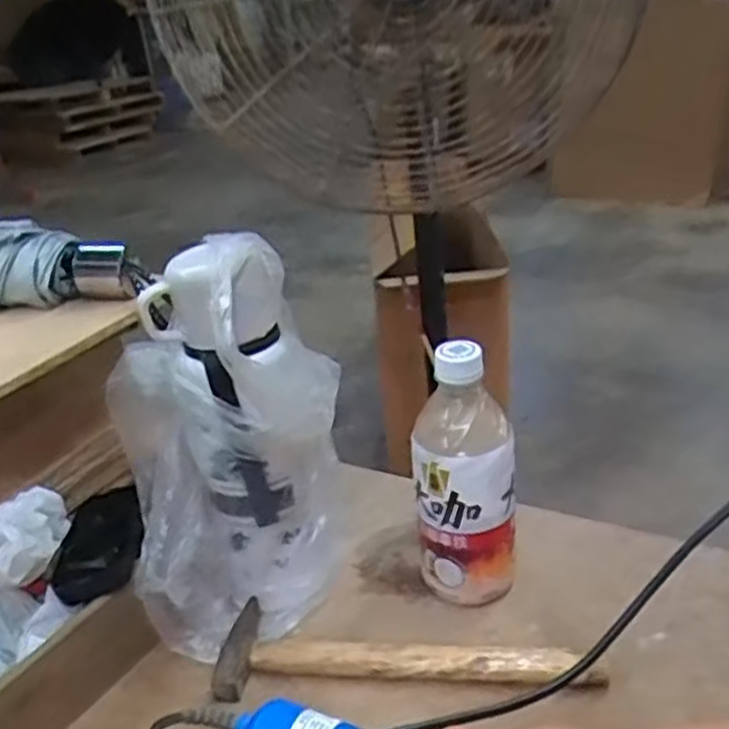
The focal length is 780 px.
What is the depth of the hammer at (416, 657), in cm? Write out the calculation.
Edge pixels: (210, 677), (579, 655)
Real size across the line of sight ≈ 24.1 cm
Size in pixels = √((579 − 210)² + (677 − 655)²) = 370 px
Distance from the camera = focal length × real size / size in pixels = 780 × 24.1 / 370 = 50.8 cm
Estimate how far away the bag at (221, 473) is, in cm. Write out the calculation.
Edge pixels: (207, 234), (269, 639)
Real size across the line of sight ≈ 27.7 cm
Size in pixels = √((269 − 207)² + (639 − 234)²) = 410 px
Distance from the camera = focal length × real size / size in pixels = 780 × 27.7 / 410 = 52.7 cm
